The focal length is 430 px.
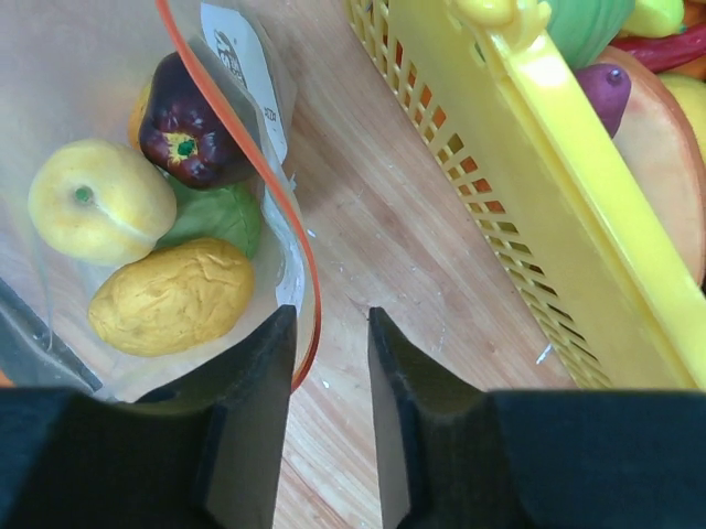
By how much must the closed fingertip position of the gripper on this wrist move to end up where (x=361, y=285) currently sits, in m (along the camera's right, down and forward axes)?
(0.016, 0.000, 0.202)

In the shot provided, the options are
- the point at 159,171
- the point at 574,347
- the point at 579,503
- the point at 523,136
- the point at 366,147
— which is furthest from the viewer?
the point at 366,147

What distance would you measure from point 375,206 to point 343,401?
0.538 ft

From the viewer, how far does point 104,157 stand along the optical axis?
0.196 meters

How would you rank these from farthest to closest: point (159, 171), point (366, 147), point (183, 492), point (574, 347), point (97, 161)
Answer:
point (366, 147) > point (574, 347) > point (159, 171) > point (97, 161) > point (183, 492)

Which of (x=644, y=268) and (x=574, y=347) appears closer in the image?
(x=644, y=268)

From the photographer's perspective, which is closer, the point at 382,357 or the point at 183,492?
the point at 183,492

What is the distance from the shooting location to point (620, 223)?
4.65 inches

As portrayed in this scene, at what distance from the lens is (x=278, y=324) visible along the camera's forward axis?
122 millimetres

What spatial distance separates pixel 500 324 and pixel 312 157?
0.207m

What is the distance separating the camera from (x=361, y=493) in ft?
1.194

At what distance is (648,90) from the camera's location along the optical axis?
0.213 m

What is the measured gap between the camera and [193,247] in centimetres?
23.5

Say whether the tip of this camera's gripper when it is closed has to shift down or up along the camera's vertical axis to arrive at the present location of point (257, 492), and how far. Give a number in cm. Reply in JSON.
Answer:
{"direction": "down", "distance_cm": 2.5}

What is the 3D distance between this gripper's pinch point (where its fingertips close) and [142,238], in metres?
0.120

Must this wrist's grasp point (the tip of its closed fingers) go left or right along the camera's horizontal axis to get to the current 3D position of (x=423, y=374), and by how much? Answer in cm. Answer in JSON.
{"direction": "right", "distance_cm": 2.1}

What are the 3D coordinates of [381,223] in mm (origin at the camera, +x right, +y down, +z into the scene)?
(25, -31, 348)

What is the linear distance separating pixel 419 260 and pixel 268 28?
221 mm

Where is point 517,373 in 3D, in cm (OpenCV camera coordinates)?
(14.2, 9.4, 36.1)

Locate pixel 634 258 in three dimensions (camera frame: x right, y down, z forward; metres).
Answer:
(0.080, -0.001, 0.119)

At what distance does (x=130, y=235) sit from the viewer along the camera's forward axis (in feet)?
0.683

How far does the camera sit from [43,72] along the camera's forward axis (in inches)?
13.10

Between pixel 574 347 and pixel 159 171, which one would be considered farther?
pixel 574 347

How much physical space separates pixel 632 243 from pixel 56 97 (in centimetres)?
39.7

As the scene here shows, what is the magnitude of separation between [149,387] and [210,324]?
0.532ft

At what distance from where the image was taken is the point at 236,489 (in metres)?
0.067

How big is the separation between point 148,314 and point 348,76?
9.25 inches
